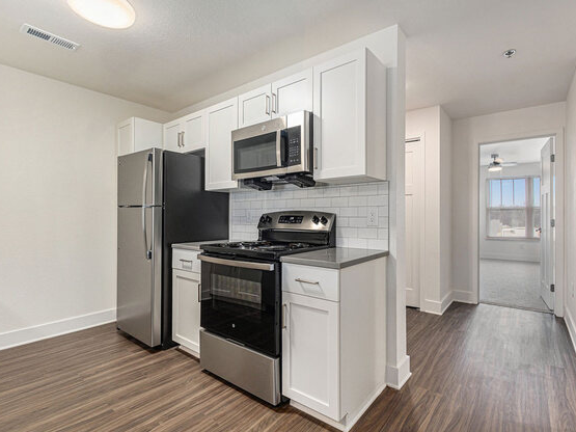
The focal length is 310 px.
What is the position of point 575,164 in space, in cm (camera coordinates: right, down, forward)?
(279, -50, 281)

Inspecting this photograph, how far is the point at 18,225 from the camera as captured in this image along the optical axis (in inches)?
122

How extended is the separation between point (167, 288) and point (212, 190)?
998 millimetres

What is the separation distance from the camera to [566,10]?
6.36ft

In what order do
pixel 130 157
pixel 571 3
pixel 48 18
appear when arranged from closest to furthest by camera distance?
pixel 571 3 → pixel 48 18 → pixel 130 157

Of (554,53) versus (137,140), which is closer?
(554,53)

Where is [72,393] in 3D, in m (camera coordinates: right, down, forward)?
(-1.46, 1.20, 2.19)

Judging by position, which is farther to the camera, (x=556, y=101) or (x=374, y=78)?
(x=556, y=101)

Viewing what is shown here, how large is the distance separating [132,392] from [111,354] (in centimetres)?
77

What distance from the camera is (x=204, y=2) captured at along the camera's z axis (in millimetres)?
2051

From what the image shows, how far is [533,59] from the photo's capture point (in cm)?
256

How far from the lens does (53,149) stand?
332 cm

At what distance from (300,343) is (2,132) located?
3.34 meters

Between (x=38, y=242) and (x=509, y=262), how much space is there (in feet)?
30.9

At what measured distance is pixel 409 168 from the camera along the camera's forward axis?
12.9 feet

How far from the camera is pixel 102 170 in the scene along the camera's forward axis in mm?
3658

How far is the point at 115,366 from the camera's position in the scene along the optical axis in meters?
2.56

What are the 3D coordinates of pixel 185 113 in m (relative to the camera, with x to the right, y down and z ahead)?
(-1.34, -1.34, 4.15)

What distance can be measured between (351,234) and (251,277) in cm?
84

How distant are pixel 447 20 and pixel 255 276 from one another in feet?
7.22

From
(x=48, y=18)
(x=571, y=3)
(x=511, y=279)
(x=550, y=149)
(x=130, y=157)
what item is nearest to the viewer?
(x=571, y=3)

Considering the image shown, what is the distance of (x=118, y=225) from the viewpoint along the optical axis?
10.7 ft
